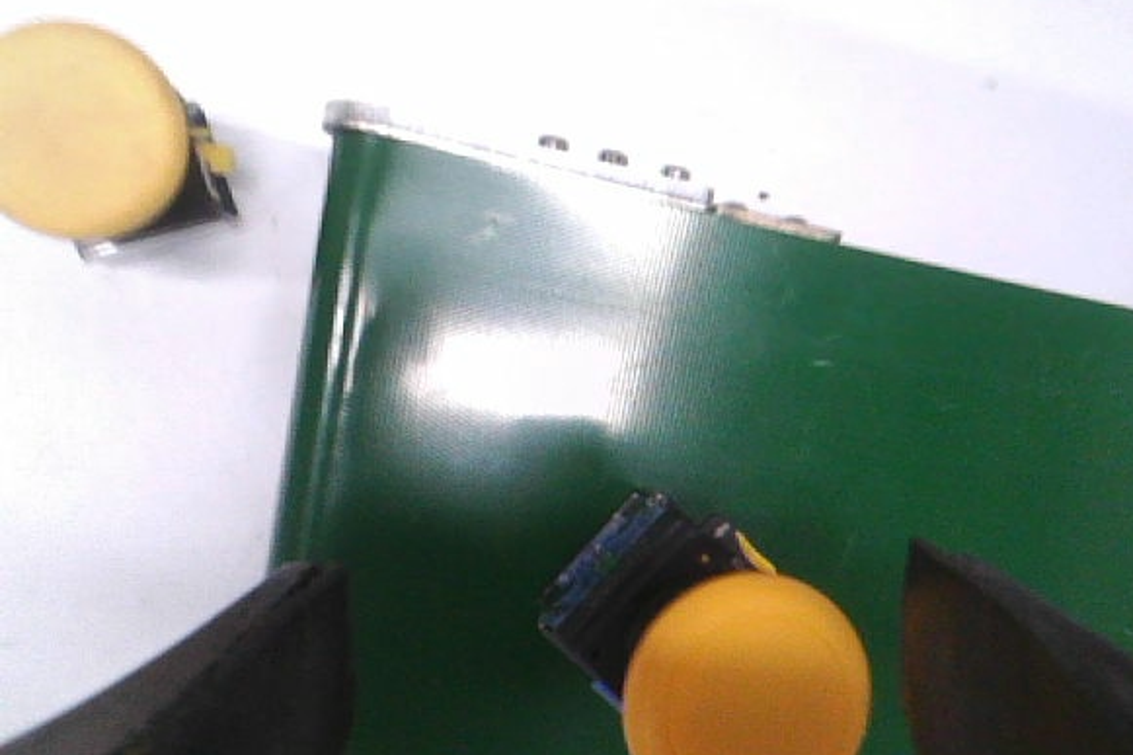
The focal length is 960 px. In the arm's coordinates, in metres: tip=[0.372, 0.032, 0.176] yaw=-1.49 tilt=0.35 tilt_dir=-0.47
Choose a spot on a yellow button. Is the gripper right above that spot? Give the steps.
Yellow button: pixel (726, 683)
Spot straight below the gripper: (530, 528)
Gap right in the image ≈ 0.018 m
Gap up in the image ≈ -0.006 m
Image right, in the arm's axes = (cos(yaw), sin(yaw)) = (cos(-1.49), sin(-1.49)) = (0.081, -0.997)
Image up, in the arm's axes = (-sin(yaw), cos(yaw)) = (0.997, 0.081)
Move = gap right × image right + gap up × image up = 0.018 × (0.081, -0.997) + (-0.006) × (0.997, 0.081) = (-0.005, -0.018) m
Goal = tip + move = (0.372, 0.032) + (-0.005, -0.018) = (0.367, 0.014) m
Length of the move = √((-0.005)² + (-0.018)²) = 0.019 m
Lined up (within 0.02 m)? 0.019 < 0.02, so yes
